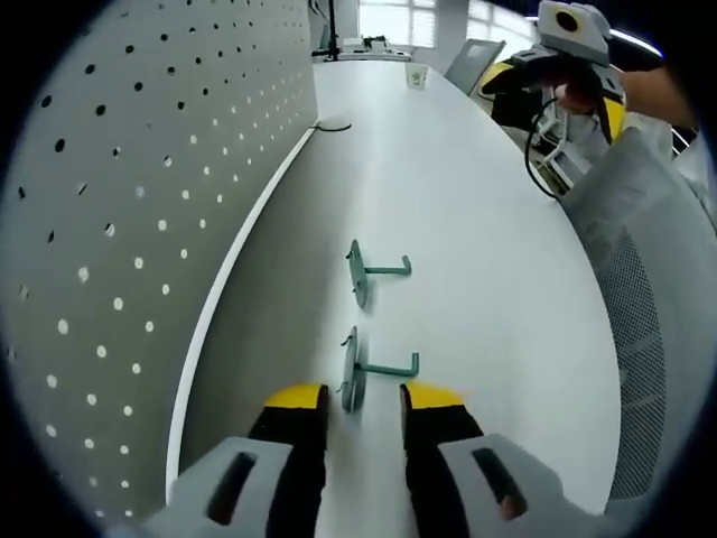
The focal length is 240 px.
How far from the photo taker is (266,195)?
0.22m

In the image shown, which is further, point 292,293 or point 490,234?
point 490,234

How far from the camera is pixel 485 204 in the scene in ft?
0.69

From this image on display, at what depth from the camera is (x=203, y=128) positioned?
0.11m

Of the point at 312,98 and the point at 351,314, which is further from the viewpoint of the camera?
the point at 312,98

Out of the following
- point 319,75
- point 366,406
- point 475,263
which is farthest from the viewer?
point 319,75

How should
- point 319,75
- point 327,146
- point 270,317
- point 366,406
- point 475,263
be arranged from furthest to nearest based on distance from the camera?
point 319,75
point 327,146
point 475,263
point 270,317
point 366,406

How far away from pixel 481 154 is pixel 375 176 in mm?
178

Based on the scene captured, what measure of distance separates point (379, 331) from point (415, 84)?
0.72 m

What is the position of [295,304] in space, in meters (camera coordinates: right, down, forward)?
(-0.045, 0.020, 0.154)

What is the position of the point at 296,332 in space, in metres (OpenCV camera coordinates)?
(-0.042, 0.037, 0.143)

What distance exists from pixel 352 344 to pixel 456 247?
0.11 meters

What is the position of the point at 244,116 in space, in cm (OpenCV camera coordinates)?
(-9.7, -13.1, 14.6)

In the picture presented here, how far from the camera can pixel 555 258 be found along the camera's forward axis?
0.17 metres

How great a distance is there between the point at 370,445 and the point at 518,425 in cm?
9.4

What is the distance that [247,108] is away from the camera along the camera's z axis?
14.5 cm

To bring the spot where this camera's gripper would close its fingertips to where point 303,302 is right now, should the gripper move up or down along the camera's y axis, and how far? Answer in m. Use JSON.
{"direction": "up", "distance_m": 0.032}

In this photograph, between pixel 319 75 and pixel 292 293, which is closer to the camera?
pixel 292 293

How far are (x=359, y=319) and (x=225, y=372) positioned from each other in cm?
9.5

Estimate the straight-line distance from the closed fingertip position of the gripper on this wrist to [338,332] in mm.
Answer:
26

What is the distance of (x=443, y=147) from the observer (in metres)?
0.28

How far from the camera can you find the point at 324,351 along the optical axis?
136 millimetres

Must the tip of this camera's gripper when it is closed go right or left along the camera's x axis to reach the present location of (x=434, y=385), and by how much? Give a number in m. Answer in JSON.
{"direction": "right", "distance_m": 0.044}

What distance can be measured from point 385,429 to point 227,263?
6.45 inches

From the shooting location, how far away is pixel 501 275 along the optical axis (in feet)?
0.54

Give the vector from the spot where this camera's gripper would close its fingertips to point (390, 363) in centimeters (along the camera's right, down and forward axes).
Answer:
(1.9, 0.2, 0.7)

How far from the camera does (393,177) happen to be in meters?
0.23
